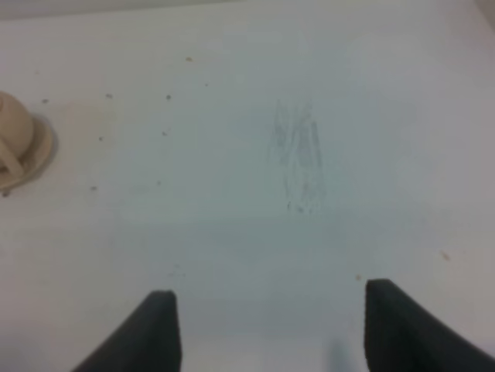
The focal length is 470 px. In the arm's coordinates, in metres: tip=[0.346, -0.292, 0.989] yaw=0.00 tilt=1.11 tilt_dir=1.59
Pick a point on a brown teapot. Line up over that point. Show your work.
Brown teapot: at (15, 131)
Where the gripper would land: below the image
Offset right in the image ≈ -0.195 m
Offset up in the image ≈ 0.240 m
Image right, in the arm's axes = (cos(yaw), sin(yaw)) = (cos(0.00), sin(0.00)) = (1.000, 0.000)
Image up, in the arm's axes = (-sin(yaw), cos(yaw)) = (0.000, 1.000)
Move = offset right × image right + offset up × image up = -0.195 × (1.000, 0.000) + 0.240 × (0.000, 1.000) = (-0.195, 0.240) m
Target = tip + move = (0.346, -0.292) + (-0.195, 0.240) = (0.151, -0.052) m
Length of the move = √((-0.195)² + 0.240²) = 0.309 m
Already lined up (within 0.02 m)? 0.309 ≥ 0.02, so no
